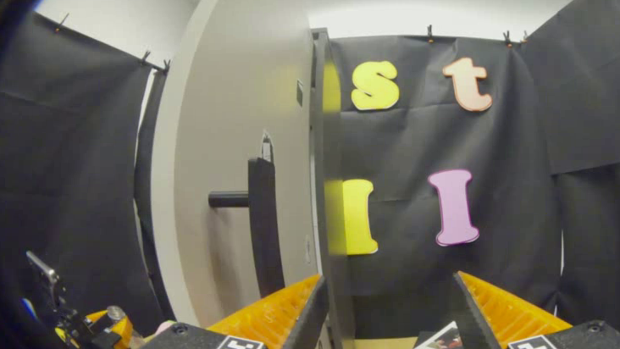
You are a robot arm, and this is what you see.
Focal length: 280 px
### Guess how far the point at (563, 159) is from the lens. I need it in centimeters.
about 55.2 centimeters

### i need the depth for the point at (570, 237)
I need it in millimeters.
about 533 millimeters

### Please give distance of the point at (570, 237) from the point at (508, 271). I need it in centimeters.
about 25.2 centimeters

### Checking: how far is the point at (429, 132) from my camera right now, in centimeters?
about 74.0 centimeters

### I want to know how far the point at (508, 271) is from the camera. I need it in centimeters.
about 61.1 centimeters

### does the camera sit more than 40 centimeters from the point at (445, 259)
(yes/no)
yes

